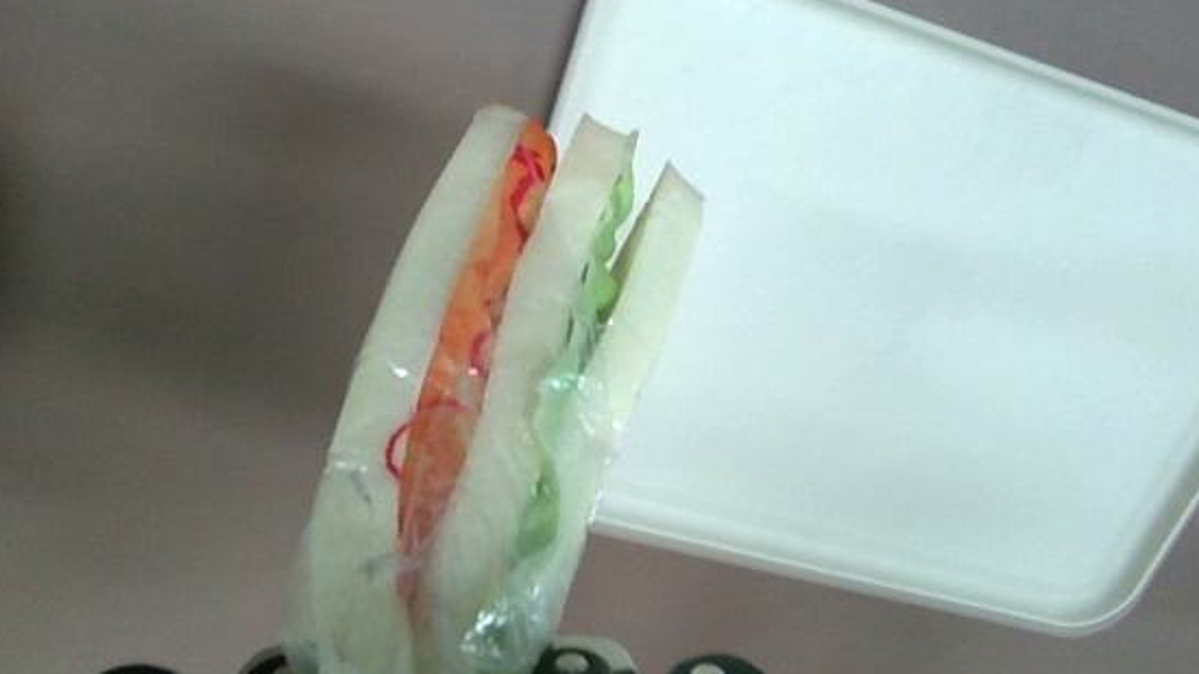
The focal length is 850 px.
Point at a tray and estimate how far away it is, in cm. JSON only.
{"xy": [910, 297], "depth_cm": 39.5}
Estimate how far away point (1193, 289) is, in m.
0.403
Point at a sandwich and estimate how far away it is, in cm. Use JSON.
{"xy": [498, 406], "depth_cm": 11.4}
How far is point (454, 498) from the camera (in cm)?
10.9
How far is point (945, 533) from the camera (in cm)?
44.1
